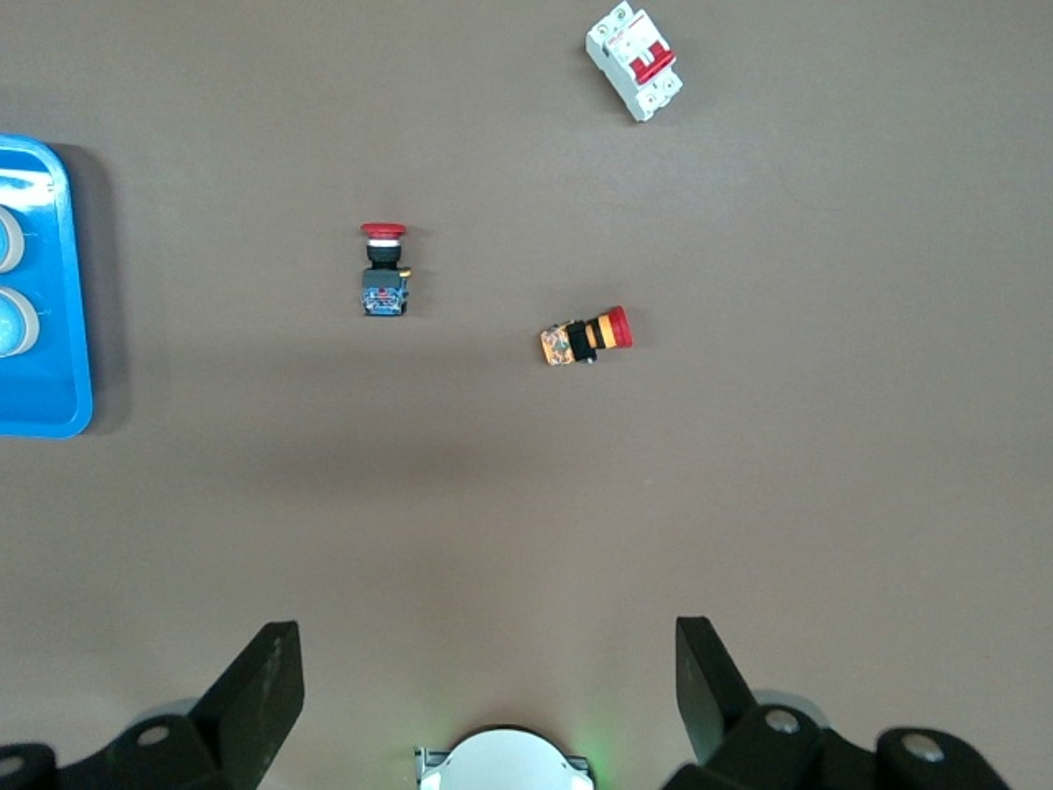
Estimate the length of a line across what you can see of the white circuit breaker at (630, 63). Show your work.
Physical size: about 5.3 cm
Edges: (609, 79), (663, 40)
Apparent size = sqrt((663 - 609)^2 + (79 - 40)^2) = 67 px
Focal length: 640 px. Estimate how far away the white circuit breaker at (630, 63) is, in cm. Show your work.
Depth = focal length * physical size / apparent size = 640 * 5.3 / 67 = 50.6 cm
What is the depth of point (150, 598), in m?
0.658
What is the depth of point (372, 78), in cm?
53.3
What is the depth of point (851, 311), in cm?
57.2
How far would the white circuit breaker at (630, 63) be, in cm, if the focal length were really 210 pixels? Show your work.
Depth = focal length * physical size / apparent size = 210 * 5.3 / 67 = 16.6 cm
